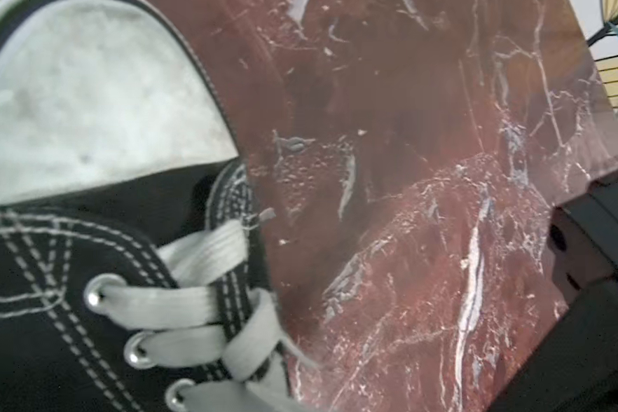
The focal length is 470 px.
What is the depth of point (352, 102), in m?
0.237
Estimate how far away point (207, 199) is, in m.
0.130
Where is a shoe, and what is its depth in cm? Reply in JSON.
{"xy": [96, 342], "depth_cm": 11.5}
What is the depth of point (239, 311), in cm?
12.1
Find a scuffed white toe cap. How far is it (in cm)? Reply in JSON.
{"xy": [96, 108], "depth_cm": 11.3}
